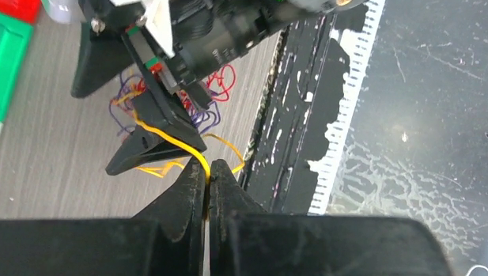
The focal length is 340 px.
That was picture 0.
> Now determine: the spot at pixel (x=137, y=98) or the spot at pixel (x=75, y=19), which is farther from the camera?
the spot at pixel (x=137, y=98)
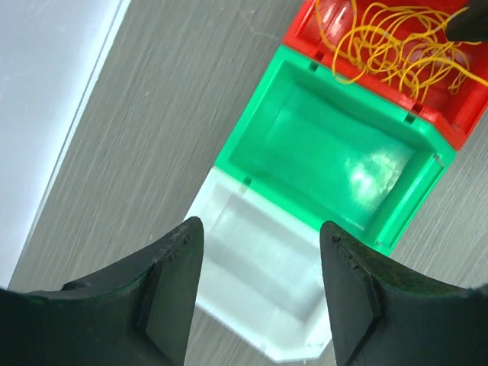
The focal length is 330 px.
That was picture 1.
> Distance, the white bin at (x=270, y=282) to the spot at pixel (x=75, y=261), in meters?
around 0.263 m
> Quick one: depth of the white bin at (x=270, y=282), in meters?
around 0.369 m
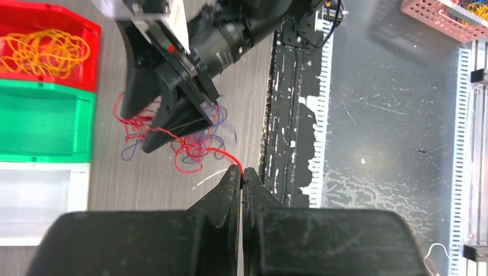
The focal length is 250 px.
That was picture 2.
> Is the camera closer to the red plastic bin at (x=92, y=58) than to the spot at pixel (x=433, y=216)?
yes
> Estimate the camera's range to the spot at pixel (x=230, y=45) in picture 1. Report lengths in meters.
around 0.370 m
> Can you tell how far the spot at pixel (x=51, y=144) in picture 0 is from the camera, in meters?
around 0.421 m
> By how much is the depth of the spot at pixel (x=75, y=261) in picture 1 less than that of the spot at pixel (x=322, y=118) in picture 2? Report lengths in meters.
0.091 m
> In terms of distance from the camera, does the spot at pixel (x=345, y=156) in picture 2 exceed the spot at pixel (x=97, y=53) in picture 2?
yes
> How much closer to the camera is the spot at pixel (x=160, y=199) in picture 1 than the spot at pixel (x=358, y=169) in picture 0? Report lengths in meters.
0.129 m
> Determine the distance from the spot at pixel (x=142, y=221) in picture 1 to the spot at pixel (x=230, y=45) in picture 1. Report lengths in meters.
around 0.233 m
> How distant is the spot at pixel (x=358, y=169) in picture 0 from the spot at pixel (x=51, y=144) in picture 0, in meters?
around 0.437 m
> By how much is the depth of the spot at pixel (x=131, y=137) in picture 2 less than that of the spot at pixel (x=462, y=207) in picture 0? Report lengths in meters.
0.126 m
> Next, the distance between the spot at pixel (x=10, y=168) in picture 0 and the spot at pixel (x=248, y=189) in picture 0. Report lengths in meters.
around 0.320 m
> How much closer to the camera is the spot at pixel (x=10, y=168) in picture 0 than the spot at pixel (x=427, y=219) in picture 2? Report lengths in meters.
0.161 m
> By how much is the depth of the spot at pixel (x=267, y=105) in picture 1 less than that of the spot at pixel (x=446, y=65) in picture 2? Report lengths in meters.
0.297 m
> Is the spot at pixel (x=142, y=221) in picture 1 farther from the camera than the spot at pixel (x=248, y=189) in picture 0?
no
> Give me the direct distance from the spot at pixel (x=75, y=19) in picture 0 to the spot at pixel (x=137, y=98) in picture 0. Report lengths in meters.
around 0.053 m
